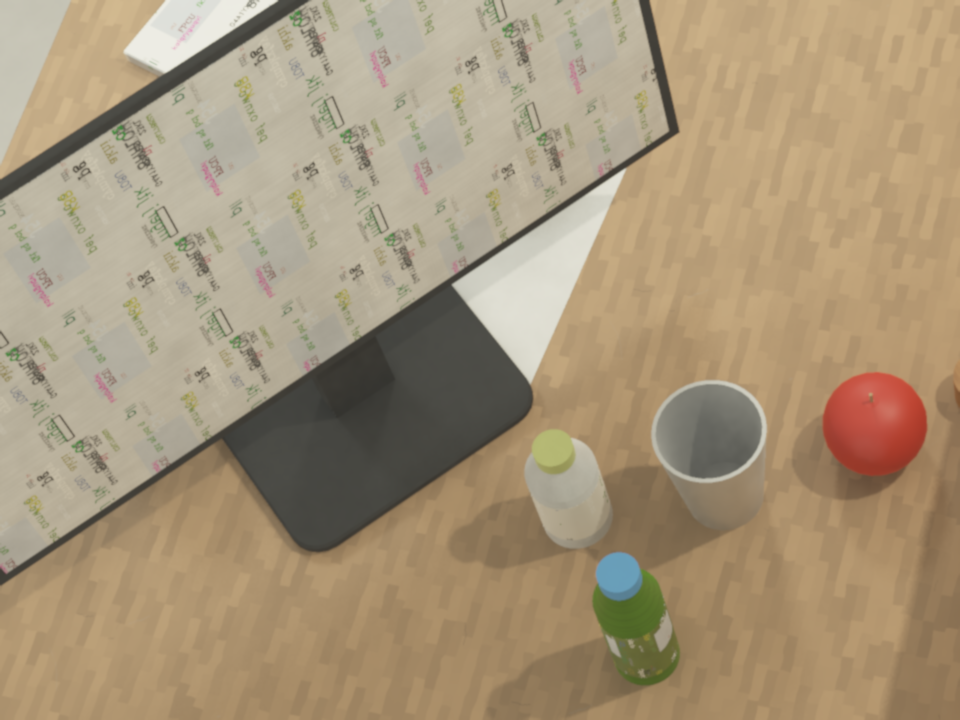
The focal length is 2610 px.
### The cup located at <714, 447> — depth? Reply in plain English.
Approximately 6.4 ft.

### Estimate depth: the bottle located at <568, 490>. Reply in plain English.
Maybe 6.2 ft.

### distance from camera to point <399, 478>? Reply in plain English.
Its depth is about 6.6 ft.

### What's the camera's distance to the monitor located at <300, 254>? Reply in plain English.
The depth is 6.1 ft.

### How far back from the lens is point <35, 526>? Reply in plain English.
The depth is 6.2 ft.

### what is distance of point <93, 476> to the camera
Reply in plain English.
It's 6.2 ft away.

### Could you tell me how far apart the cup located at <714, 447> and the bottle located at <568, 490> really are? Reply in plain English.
It comes to 0.4 ft.

